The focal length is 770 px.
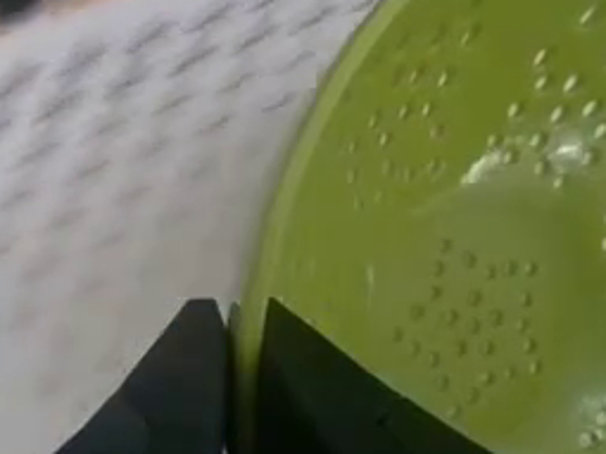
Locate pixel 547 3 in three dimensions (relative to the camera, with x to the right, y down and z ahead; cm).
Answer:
(4.1, -3.8, 13.8)

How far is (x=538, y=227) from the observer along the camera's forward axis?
16.5 cm

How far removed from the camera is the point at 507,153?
6.25 inches

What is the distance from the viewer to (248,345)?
9.1 centimetres

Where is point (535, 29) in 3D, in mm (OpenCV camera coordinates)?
(40, -35, 142)

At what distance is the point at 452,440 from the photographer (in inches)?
2.75

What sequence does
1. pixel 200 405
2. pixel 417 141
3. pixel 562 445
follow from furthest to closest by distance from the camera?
1. pixel 562 445
2. pixel 417 141
3. pixel 200 405

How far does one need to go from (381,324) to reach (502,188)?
37 mm

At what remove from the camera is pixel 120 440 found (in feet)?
0.211

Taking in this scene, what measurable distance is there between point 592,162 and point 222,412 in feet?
0.382

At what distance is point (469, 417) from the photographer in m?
0.161

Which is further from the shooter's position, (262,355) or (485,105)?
(485,105)

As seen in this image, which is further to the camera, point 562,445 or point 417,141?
point 562,445

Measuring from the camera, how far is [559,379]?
0.169 meters

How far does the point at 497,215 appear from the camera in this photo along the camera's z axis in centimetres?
16.1

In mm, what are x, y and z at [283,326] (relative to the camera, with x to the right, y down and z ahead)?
(-3, 12, 95)

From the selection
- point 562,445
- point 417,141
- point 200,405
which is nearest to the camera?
point 200,405

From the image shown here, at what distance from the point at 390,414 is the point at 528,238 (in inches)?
3.87

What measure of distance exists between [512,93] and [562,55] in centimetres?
1.1

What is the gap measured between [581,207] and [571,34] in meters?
0.038

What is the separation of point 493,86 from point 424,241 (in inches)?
1.24

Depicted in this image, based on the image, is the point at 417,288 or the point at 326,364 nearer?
the point at 326,364

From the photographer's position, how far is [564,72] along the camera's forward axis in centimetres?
15.3
